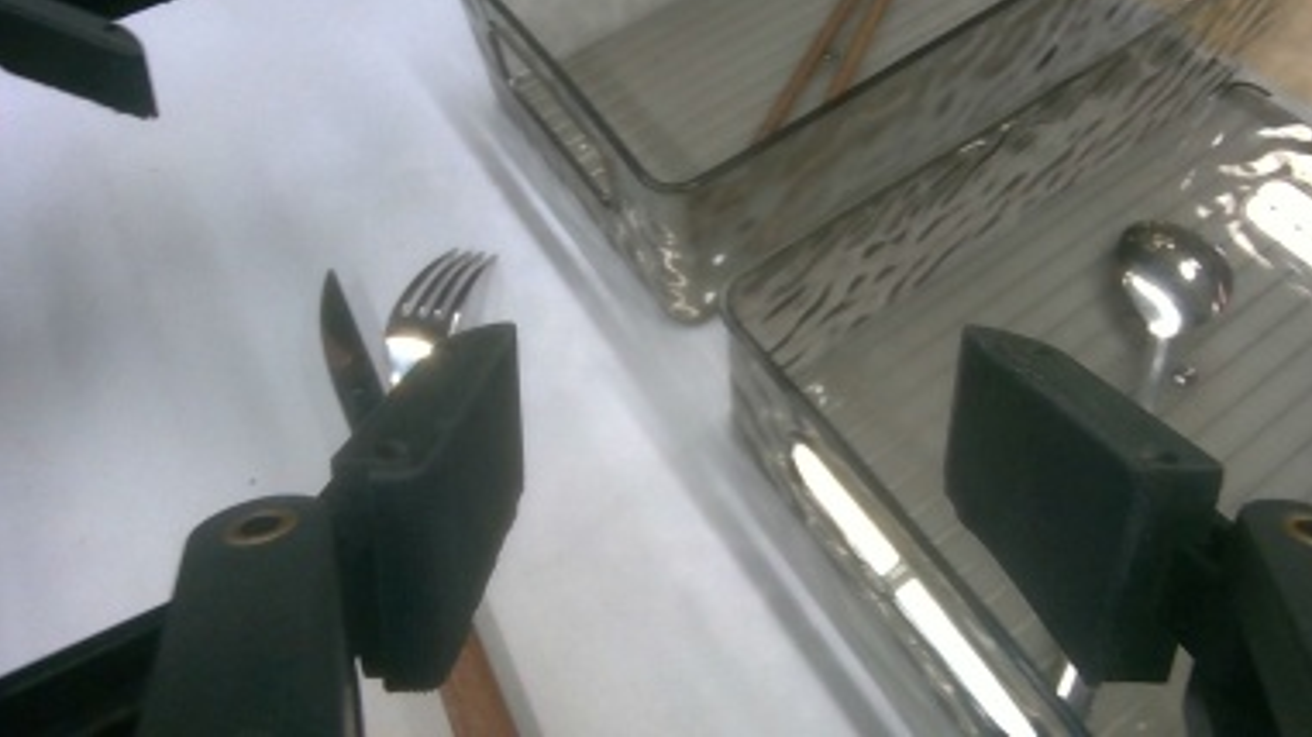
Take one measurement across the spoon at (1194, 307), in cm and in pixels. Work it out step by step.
Physical span ≈ 2.8 cm
Opposite edges: (1142, 315), (1228, 303)
Apparent span = √((1228 - 1142)² + (315 - 303)²) = 87 px
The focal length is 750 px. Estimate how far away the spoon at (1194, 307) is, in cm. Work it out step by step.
Distance = focal length · physical span / apparent span = 750 · 2.8 / 87 = 24.1 cm
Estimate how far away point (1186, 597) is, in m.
0.068
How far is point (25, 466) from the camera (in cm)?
25.8
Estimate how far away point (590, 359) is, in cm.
26.3
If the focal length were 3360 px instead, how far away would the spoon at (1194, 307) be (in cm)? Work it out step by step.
Distance = focal length · physical span / apparent span = 3360 · 2.8 / 87 = 108.1 cm
